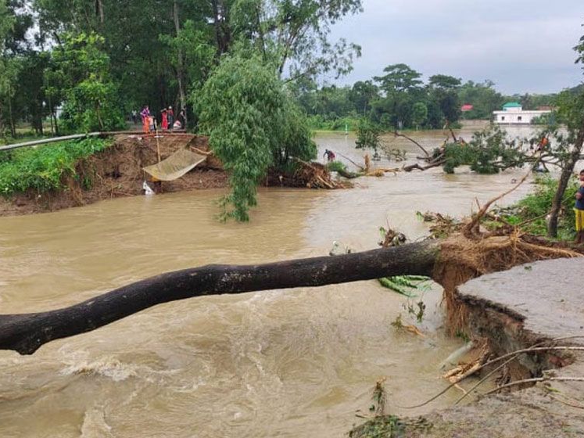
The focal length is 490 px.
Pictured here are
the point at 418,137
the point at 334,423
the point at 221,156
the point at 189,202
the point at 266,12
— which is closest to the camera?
the point at 334,423

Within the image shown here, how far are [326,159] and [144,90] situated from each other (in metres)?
13.0

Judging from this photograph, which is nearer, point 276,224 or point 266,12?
point 276,224

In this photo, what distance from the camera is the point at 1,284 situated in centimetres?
856

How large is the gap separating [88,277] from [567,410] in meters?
8.00

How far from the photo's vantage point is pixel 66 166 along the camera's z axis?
15.2 meters

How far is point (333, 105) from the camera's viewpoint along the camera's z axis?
73625 mm

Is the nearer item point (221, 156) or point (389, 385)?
point (389, 385)

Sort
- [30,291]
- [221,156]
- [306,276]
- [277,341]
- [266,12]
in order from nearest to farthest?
[306,276] < [277,341] < [30,291] < [221,156] < [266,12]

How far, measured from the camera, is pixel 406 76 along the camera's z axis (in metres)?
71.3

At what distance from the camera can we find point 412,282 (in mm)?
8015

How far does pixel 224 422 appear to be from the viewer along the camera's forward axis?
4475 mm

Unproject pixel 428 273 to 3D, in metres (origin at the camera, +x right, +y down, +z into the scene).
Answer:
(1.60, 0.64, 5.78)

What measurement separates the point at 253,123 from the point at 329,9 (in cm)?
1282

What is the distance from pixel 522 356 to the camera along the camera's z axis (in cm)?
415

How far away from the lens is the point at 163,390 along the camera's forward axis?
5034mm

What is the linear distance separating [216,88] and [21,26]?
27063mm

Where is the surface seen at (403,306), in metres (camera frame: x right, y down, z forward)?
(1.60, 1.27, 7.13)

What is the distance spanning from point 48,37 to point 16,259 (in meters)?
30.3

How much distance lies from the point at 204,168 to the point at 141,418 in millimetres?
15842

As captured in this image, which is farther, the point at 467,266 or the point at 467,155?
the point at 467,155

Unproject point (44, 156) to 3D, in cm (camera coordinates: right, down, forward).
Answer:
(-780, -196, 1542)

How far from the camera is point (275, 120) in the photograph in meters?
13.8
